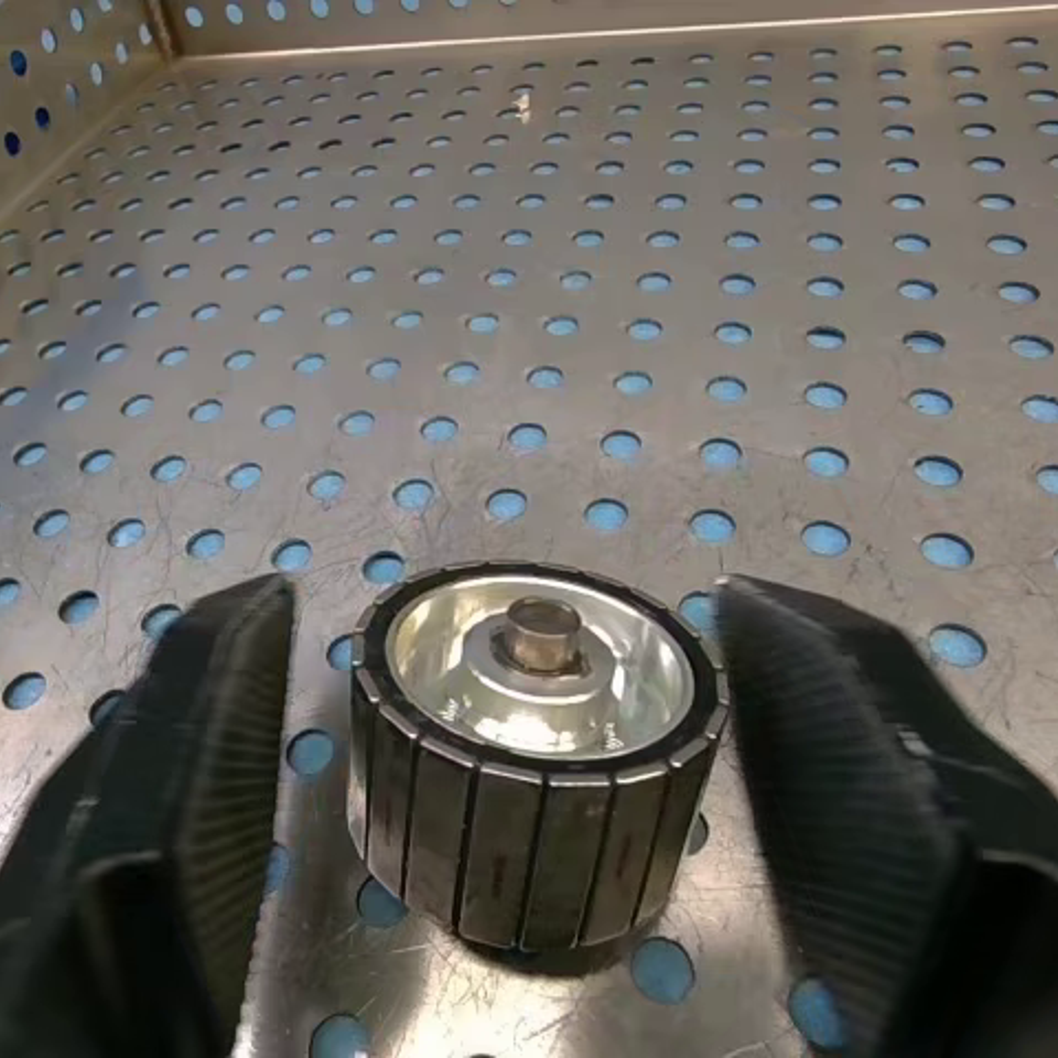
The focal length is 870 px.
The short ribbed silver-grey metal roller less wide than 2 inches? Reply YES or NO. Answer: YES.
